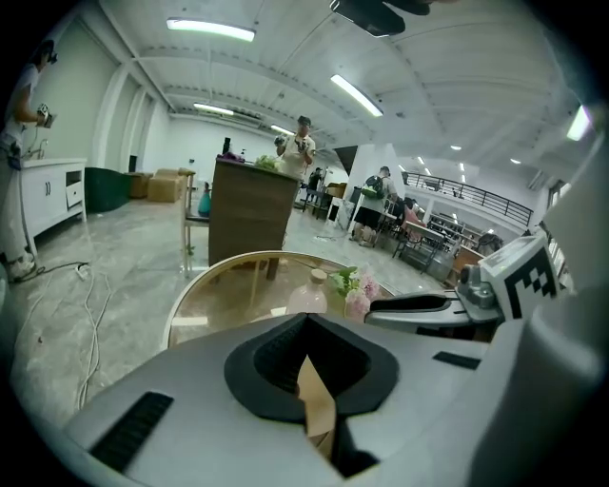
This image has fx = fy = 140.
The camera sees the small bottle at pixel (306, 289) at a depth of 0.26 m.
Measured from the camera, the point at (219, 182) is 0.61 m away.
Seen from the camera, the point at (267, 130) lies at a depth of 3.86 m.
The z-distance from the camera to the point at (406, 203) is 3.37 m.
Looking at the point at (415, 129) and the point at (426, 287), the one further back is the point at (415, 129).
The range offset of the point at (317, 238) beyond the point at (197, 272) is 1.57 m.
